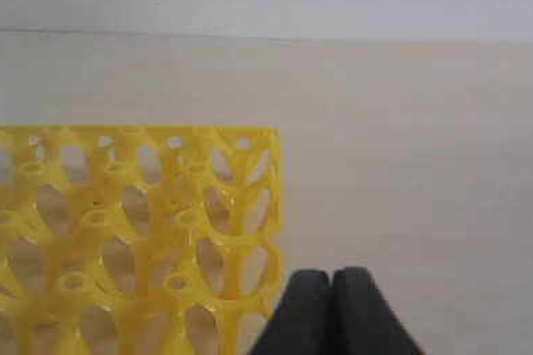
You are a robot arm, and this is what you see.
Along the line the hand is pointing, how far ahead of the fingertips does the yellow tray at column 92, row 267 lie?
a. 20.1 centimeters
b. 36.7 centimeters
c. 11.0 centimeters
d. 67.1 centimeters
a

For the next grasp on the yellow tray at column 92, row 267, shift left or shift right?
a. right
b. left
b

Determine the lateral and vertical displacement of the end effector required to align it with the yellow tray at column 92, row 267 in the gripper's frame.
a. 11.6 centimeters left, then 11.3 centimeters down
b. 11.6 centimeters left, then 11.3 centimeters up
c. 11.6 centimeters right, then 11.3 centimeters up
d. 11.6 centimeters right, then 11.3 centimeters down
a

